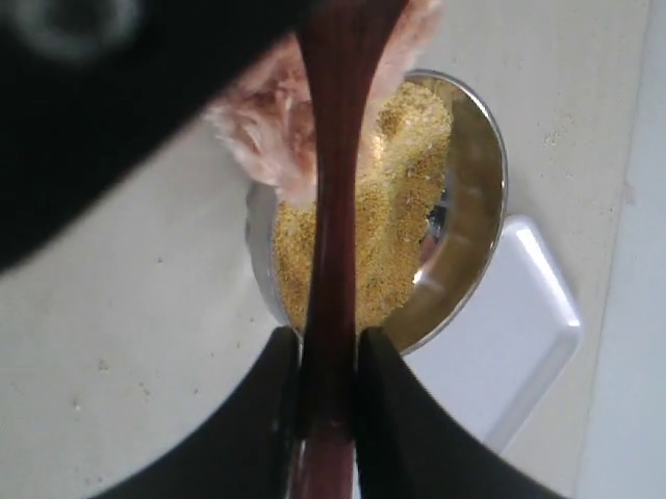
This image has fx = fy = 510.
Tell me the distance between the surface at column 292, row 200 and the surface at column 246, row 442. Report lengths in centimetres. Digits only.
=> 14.6
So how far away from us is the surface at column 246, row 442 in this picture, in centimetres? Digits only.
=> 7.2
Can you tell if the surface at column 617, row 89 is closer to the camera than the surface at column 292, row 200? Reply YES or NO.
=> NO
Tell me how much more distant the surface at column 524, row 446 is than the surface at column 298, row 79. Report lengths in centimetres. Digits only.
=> 29.1
